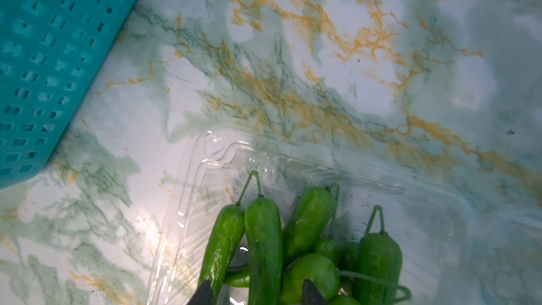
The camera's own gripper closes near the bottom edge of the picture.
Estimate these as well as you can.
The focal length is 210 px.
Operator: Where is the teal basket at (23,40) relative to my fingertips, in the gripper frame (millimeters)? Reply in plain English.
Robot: Using the gripper's own axes, the move from the fingertips to the teal basket at (23,40) is 117mm left, 96mm up and 61mm forward.
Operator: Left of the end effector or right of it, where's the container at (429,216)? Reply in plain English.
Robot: To reach the container at (429,216), the hand has to go right.
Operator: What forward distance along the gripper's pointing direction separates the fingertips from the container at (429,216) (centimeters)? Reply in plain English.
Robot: The remaining forward travel before the fingers are even with the container at (429,216) is 5.6cm.
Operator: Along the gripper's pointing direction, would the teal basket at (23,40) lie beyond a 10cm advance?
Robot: no
